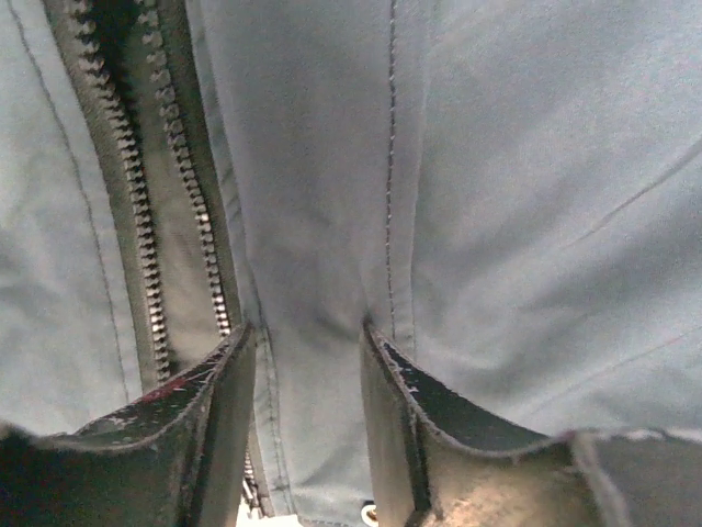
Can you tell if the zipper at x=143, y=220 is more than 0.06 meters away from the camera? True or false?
true
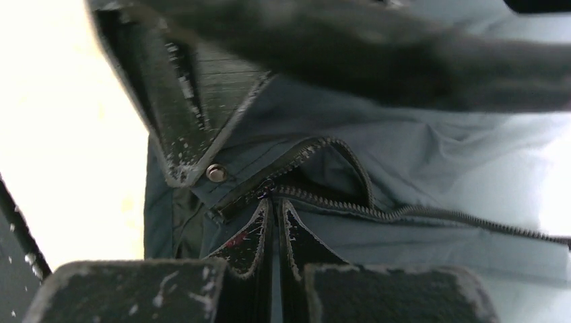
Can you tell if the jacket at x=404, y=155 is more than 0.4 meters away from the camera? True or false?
false
